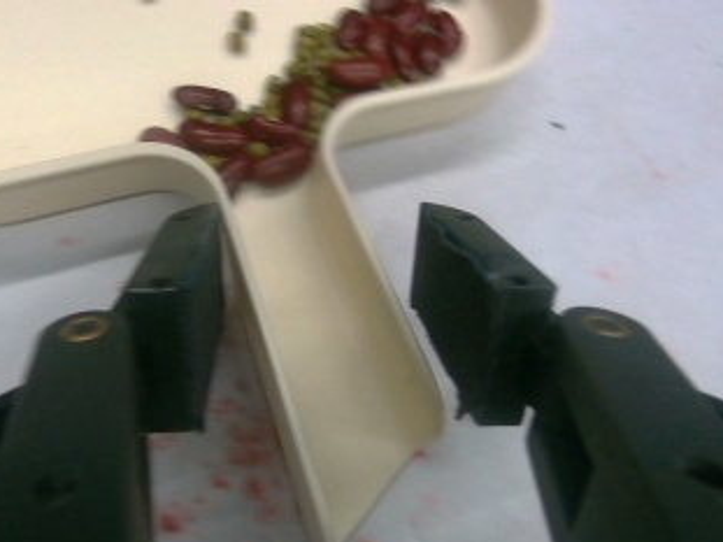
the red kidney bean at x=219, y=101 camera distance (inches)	5
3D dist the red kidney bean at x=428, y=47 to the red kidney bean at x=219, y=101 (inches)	2
